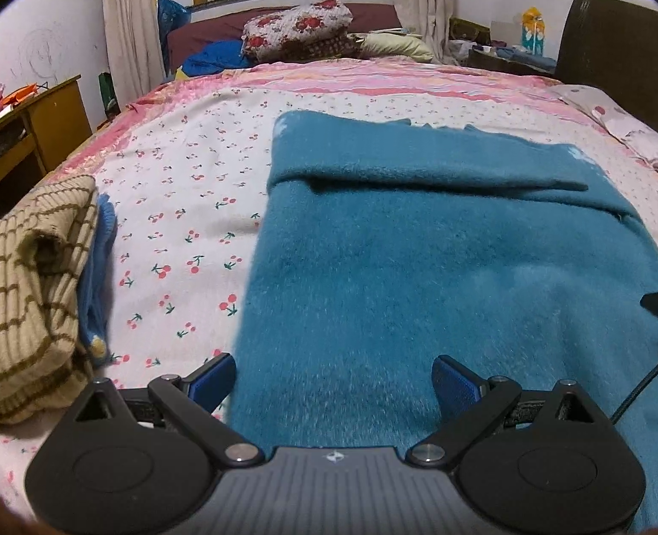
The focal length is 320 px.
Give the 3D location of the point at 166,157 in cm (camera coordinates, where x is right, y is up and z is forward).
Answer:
(-22.1, 15.2, 37.6)

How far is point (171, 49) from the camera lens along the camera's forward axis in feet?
5.131

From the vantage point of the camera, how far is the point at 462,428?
65 millimetres

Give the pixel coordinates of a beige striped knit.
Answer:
(33, 295)

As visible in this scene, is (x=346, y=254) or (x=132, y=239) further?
(x=132, y=239)

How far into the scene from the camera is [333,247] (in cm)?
20.6

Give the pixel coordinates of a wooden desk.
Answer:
(37, 120)

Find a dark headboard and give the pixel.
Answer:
[617,52]

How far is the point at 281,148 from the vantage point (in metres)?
0.265

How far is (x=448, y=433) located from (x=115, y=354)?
8.36 inches

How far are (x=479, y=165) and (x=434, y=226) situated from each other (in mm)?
95

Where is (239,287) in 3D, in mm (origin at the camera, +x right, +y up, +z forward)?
(-62, -13, 213)

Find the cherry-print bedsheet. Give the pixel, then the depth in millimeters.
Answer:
[182,210], 269 millimeters

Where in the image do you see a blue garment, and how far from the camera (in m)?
[97,266], 0.214 m

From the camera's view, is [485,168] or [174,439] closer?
[174,439]

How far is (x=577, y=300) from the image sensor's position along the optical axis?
0.151 metres

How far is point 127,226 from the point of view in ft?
0.869

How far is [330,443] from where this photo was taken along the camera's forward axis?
0.126m

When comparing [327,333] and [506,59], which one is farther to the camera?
[506,59]

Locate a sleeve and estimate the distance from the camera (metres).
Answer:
[417, 171], 0.243 metres

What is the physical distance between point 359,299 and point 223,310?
0.091 meters

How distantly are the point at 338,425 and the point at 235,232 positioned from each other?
17.2 cm

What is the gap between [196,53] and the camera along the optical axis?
157.6 cm
